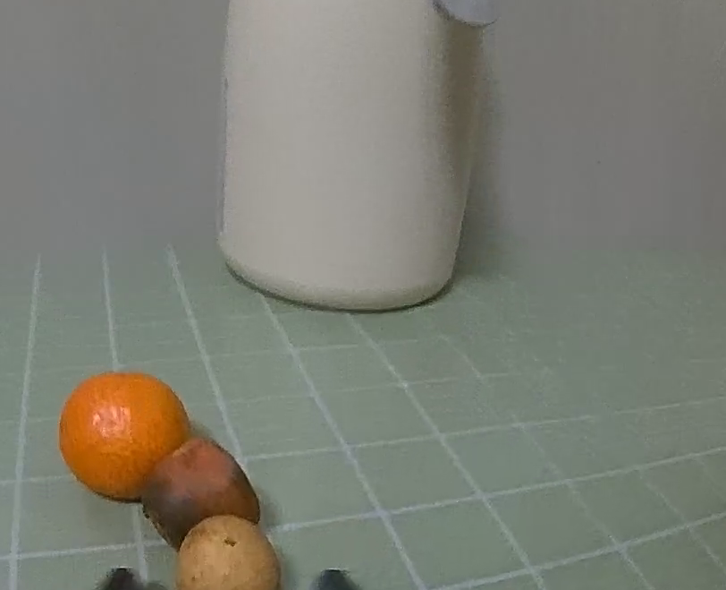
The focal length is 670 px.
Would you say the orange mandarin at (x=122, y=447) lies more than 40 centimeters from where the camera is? no
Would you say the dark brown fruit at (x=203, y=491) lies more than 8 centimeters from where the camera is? yes
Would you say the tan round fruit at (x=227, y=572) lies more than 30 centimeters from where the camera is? no
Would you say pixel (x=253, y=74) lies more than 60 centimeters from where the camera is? no
